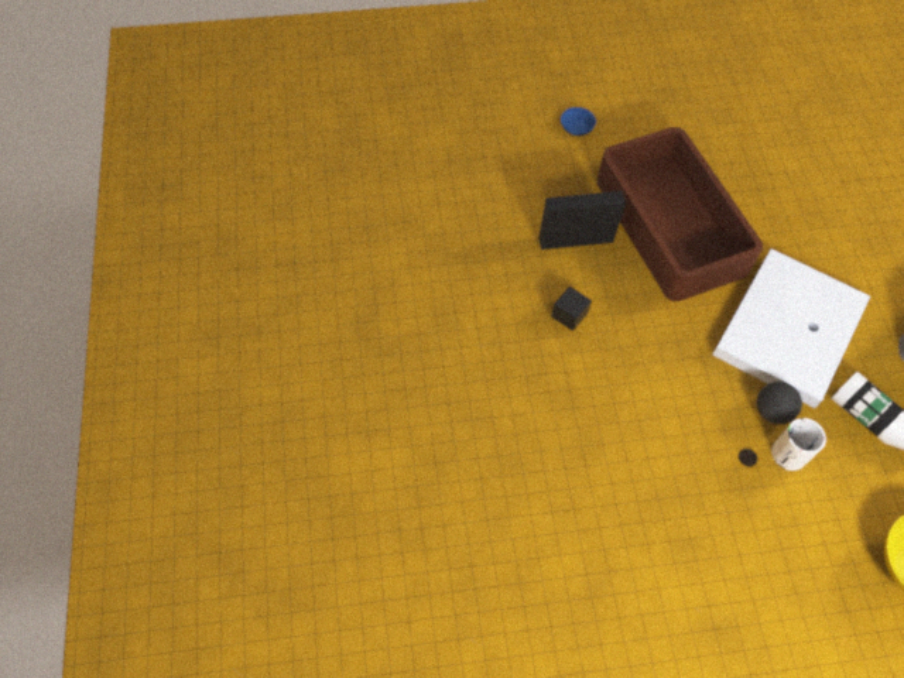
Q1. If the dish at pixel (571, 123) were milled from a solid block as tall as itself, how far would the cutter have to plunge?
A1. 9 millimetres

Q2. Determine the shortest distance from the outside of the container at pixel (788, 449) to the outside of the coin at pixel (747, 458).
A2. 19 millimetres

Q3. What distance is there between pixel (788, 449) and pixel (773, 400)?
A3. 63 millimetres

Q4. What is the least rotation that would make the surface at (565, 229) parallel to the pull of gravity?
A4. 0°

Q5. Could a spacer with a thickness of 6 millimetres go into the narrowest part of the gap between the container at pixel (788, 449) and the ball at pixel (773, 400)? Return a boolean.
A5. True

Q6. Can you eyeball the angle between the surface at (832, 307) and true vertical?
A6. 90°

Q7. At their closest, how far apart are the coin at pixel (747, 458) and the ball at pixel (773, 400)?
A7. 40 millimetres

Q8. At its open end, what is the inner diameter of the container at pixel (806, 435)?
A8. 40 millimetres

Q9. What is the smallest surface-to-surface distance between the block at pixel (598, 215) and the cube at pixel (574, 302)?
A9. 83 millimetres

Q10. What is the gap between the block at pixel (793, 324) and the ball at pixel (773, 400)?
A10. 8 millimetres

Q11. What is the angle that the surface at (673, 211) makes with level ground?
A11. 0°

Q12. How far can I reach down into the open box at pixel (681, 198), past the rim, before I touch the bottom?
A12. 52 millimetres

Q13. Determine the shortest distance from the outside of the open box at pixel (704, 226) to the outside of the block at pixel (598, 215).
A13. 19 millimetres

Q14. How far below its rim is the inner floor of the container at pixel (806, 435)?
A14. 53 millimetres

